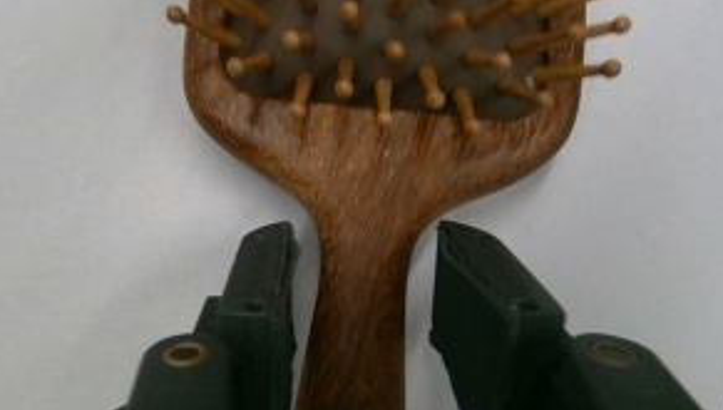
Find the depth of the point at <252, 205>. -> It's about 11.8 centimeters away.
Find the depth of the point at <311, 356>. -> It's about 8.8 centimeters away.
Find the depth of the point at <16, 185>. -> It's about 11.3 centimeters away.
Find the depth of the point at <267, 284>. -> It's about 7.8 centimeters away.
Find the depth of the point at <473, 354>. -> It's about 8.1 centimeters away.
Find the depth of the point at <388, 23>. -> It's about 9.0 centimeters away.
